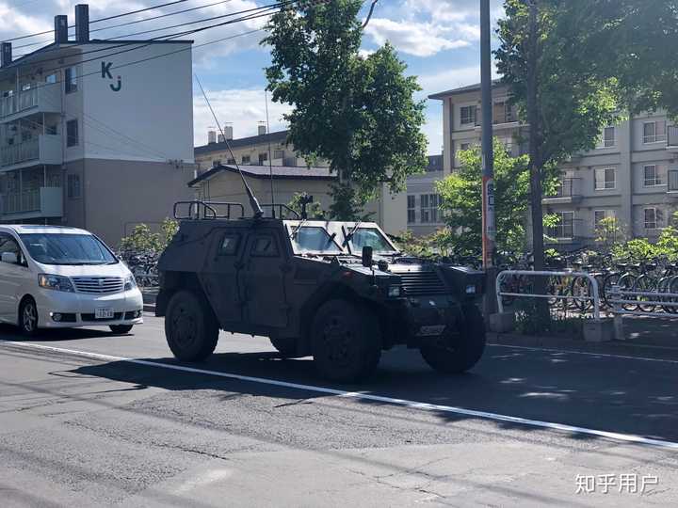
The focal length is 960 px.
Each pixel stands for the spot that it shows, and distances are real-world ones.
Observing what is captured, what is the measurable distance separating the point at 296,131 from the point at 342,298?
1662cm

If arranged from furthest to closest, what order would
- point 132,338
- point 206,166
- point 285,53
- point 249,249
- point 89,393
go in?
point 206,166, point 285,53, point 132,338, point 249,249, point 89,393

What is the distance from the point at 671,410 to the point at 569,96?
32.4 feet

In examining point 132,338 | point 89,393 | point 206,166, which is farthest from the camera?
point 206,166

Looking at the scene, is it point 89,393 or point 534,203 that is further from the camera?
point 534,203

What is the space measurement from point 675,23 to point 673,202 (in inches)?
1467

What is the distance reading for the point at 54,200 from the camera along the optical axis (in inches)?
1847

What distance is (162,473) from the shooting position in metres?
6.66

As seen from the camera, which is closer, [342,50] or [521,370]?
[521,370]

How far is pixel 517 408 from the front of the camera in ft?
29.5

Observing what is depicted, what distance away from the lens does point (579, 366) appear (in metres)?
12.0

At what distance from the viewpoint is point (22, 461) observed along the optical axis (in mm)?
7102

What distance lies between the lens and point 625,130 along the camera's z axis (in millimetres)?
53469

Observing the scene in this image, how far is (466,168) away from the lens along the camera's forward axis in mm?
25609

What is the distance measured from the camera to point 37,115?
47.8m

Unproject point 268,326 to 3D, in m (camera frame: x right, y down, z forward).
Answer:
(-0.84, 0.87, 11.44)

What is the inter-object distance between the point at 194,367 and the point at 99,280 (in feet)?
14.8

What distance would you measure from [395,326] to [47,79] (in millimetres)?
41328

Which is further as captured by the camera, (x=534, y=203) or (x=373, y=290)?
(x=534, y=203)

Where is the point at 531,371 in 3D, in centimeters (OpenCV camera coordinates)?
(234, 142, 1164)

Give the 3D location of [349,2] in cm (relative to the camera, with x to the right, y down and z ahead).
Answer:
(30, -694, 2645)

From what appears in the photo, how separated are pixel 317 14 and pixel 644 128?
32024mm

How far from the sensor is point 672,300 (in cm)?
1783
